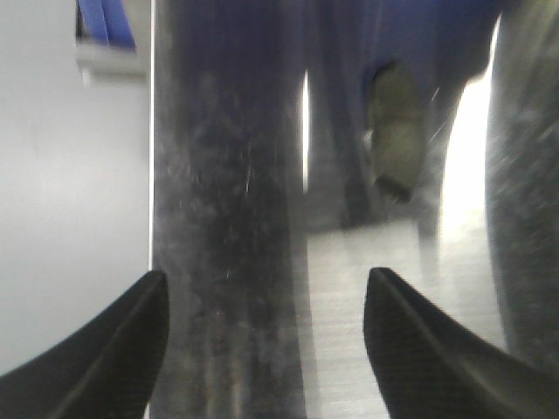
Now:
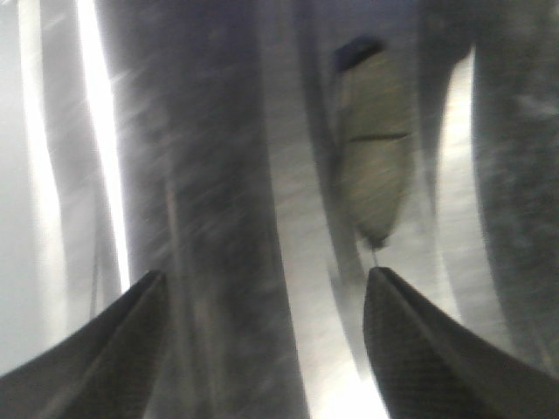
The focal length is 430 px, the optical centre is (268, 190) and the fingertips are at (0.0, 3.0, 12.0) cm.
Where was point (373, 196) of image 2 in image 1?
[395, 160]
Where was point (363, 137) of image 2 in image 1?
[386, 117]
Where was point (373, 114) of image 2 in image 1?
[393, 104]
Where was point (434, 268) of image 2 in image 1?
[447, 224]
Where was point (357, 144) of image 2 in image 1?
[381, 124]
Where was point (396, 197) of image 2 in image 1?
[414, 162]
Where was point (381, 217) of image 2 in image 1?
[402, 178]
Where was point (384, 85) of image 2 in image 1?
[402, 87]
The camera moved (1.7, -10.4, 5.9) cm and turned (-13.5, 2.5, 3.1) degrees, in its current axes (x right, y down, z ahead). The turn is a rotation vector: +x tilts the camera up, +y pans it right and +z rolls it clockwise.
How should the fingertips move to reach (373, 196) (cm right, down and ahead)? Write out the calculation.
Same point in image 1: (395, 160)
Lens distortion: small
With the camera's turn undone = (395, 160) rotated by (13.5, -2.5, -3.1) degrees = (376, 49)
Parallax in y = 49 - 196 = -147 px
Pixels from centre = 49 - 190 = -141 px
Depth = (focal length * move down - pixels from centre * move ahead) / parallax = (430 * (-10.4) - (-141) * 5.9) / (-147) = (-4472 - (-831.9)) / (-147) = -3640.1 / (-147) = 24.8 cm
Right of the camera = (x - centre x) * depth / focal length = (373 - 268) * 24.8 / 430 = 6.1 cm
Down from the camera = (y - centre y) * depth / focal length = (196 - 190) * 24.8 / 430 = 0.3 cm
From the fingertips = (right, down, depth) - fingertips = (6.1, 0.3, 24.8) - (0.0, 3.0, 12.0) = (6.1, -2.7, 12.8) cm
If I closed now, would that point be between the fingertips? no
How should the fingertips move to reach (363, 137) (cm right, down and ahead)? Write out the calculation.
Same point in image 1: (386, 117)
Lens distortion: small
With the camera's turn undone = (386, 117) rotated by (13.5, -2.5, -3.1) degrees = (367, 1)
Parallax in y = 1 - 137 = -136 px
Pixels from centre = 1 - 190 = -189 px
Depth = (focal length * move down - pixels from centre * move ahead) / parallax = (430 * (-10.4) - (-189) * 5.9) / (-136) = (-4472 - (-1115.1)) / (-136) = -3356.9 / (-136) = 24.7 cm
Right of the camera = (x - centre x) * depth / focal length = (363 - 268) * 24.7 / 430 = 5.5 cm
Down from the camera = (y - centre y) * depth / focal length = (137 - 190) * 24.7 / 430 = -3.0 cm
From the fingertips = (right, down, depth) - fingertips = (5.5, -3.0, 24.7) - (0.0, 3.0, 12.0) = (5.5, -6.0, 12.7) cm
If I closed now, would that point be between the fingertips? no
